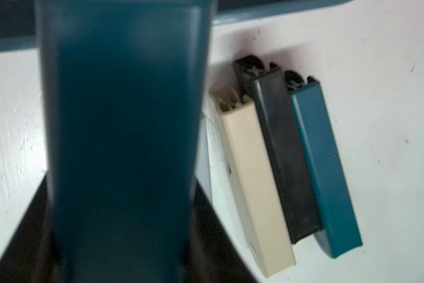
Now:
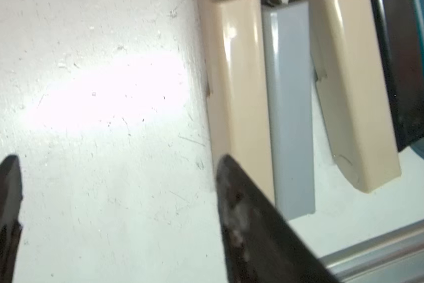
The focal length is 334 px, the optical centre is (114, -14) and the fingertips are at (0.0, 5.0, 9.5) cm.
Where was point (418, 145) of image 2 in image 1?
[316, 240]
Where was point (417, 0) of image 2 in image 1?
[301, 119]
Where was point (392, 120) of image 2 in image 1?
[284, 216]
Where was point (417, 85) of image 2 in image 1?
[305, 188]
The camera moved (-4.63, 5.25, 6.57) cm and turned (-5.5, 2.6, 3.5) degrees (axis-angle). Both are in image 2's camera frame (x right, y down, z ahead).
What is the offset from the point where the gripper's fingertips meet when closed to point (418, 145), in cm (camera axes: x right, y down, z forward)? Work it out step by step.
Same point in image 1: (316, 240)
Lens distortion: small
With the camera's turn undone = (316, 240) rotated by (5.5, -2.6, -3.5) degrees = (297, 176)
Parallax in x = 297 - 418 = -121 px
Pixels from centre = 297 - 114 = 183 px
Depth = (focal length * move right - pixels from centre * move ahead) / parallax = (334 * (-4.63) - 183 * 6.57) / (-121) = (-1546.42 - 1202.31) / (-121) = -2748.73 / (-121) = 22.7 cm
Right of the camera ~ 20.8 cm
Down from the camera ~ 10.2 cm
From the fingertips = (right, down, depth) - fingertips = (20.8, 10.2, 22.7) - (0.0, 5.0, 9.5) = (20.8, 5.2, 13.2) cm
Is that point where the fingertips would close? no
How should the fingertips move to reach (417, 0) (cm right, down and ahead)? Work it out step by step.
Same point in image 1: (301, 119)
Lens distortion: small
With the camera's turn undone = (301, 119) rotated by (5.5, -2.6, -3.5) degrees = (283, 70)
Parallax in x = 283 - 417 = -134 px
Pixels from centre = 283 - 114 = 169 px
Depth = (focal length * move right - pixels from centre * move ahead) / parallax = (334 * (-4.63) - 169 * 6.57) / (-134) = (-1546.42 - 1110.33) / (-134) = -2656.75 / (-134) = 19.8 cm
Right of the camera ~ 18.1 cm
Down from the camera ~ 0.8 cm
From the fingertips = (right, down, depth) - fingertips = (18.1, 0.8, 19.8) - (0.0, 5.0, 9.5) = (18.1, -4.2, 10.3) cm
Is that point where the fingertips would close? no
